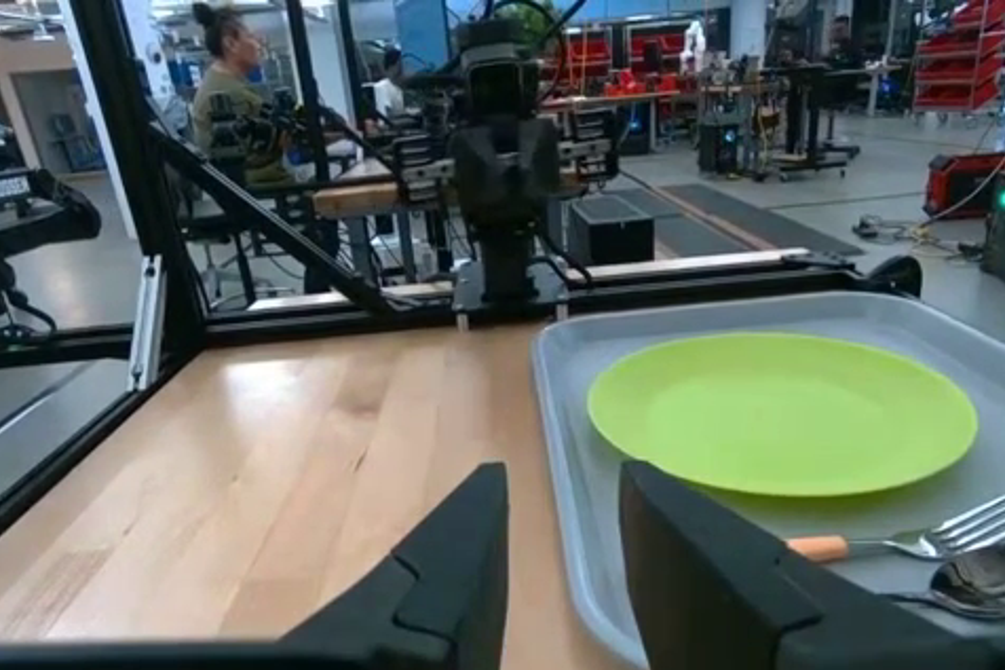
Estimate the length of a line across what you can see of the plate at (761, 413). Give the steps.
Real size ~ 23.5 cm
Opposite edges: (589, 402), (977, 426)
Size in the image = sqrt((977 - 589)**2 + (426 - 402)**2) = 389 px
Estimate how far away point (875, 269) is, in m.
0.69
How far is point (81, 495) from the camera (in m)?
0.47
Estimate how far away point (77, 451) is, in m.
0.53
